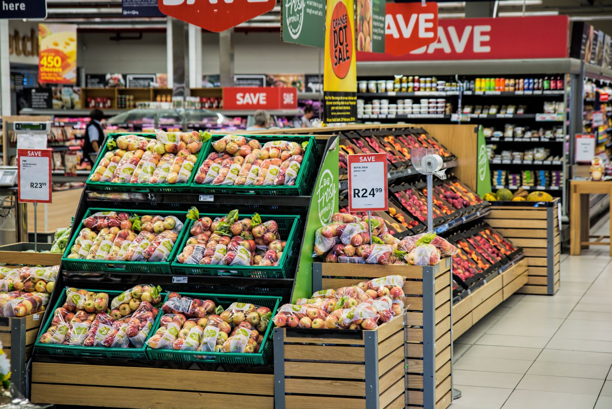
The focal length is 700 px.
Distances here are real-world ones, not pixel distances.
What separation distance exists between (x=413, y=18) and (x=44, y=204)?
4.63 meters

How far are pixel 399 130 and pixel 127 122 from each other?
6109 mm

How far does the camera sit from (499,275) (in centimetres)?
622

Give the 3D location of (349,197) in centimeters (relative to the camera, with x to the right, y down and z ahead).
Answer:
(25, -4, 393)

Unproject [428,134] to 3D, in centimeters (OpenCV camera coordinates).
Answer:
(128, -74, 734)

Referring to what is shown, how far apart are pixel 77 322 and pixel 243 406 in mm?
1006

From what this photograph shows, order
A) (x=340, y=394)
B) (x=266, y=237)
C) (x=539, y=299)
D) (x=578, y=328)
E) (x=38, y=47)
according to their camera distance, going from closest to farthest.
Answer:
(x=340, y=394) < (x=266, y=237) < (x=578, y=328) < (x=539, y=299) < (x=38, y=47)

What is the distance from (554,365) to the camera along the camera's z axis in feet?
16.2

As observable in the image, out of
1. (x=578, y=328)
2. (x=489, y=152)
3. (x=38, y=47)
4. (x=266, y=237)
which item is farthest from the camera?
(x=38, y=47)

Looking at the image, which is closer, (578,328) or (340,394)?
(340,394)

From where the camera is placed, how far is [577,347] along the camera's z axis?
5.37 metres

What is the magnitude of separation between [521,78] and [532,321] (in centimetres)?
497

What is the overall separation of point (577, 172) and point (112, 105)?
1013cm

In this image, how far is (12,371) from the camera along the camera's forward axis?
3.61 meters

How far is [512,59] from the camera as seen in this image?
32.3 feet

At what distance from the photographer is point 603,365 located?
194 inches

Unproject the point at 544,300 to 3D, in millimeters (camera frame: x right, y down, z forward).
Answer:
(2373, 954, 6996)

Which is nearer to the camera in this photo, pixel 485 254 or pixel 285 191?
pixel 285 191

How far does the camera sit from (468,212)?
6336 millimetres

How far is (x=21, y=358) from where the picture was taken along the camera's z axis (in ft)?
11.9

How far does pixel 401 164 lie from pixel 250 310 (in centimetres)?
269

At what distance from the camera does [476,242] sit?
639 centimetres
